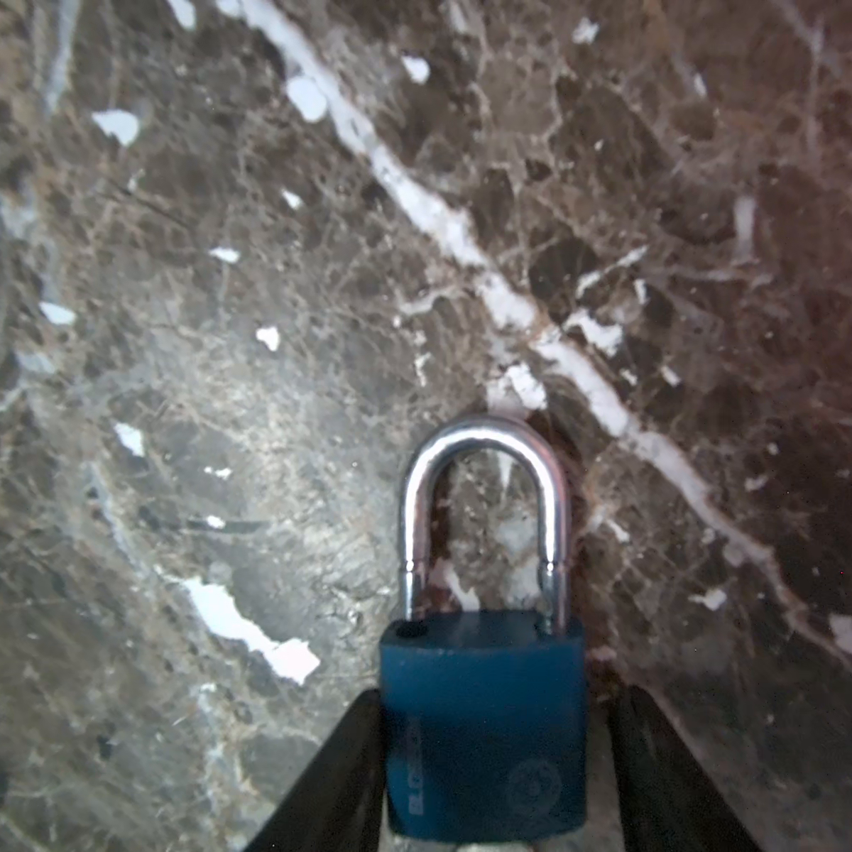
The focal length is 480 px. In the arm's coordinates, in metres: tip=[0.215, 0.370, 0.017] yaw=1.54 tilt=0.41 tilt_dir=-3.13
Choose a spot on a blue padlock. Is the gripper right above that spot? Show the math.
Blue padlock: at (483, 676)
Going straight down, the gripper lands at: (492, 714)
Offset right in the image ≈ -0.001 m
Offset up in the image ≈ 0.013 m
Image right, in the arm's axes = (cos(yaw), sin(yaw)) = (cos(1.54), sin(1.54)) = (0.031, 1.000)
Image up, in the arm's axes = (-sin(yaw), cos(yaw)) = (-1.000, 0.031)
Move = offset right × image right + offset up × image up = -0.001 × (0.031, 1.000) + 0.013 × (-1.000, 0.031) = (-0.013, -0.001) m
Target = tip + move = (0.215, 0.370) + (-0.013, -0.001) = (0.202, 0.369) m
Distance to move = √((-0.013)² + (-0.001)²) = 0.013 m
Lined up (within 0.02 m)? 0.013 < 0.02, so yes
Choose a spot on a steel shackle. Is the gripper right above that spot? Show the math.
Steel shackle: at (483, 430)
Going straight down, the gripper lands at: (492, 714)
Offset right in the image ≈ -0.002 m
Offset up in the image ≈ 0.052 m
Image right, in the arm's axes = (cos(yaw), sin(yaw)) = (cos(1.54), sin(1.54)) = (0.031, 1.000)
Image up, in the arm's axes = (-sin(yaw), cos(yaw)) = (-1.000, 0.031)
Move = offset right × image right + offset up × image up = -0.002 × (0.031, 1.000) + 0.052 × (-1.000, 0.031) = (-0.052, 0.000) m
Target = tip + move = (0.215, 0.370) + (-0.052, 0.000) = (0.163, 0.370) m
Distance to move = √((-0.052)² + 0.000²) = 0.052 m
Lined up (within 0.02 m)? 0.052 ≥ 0.02, so no
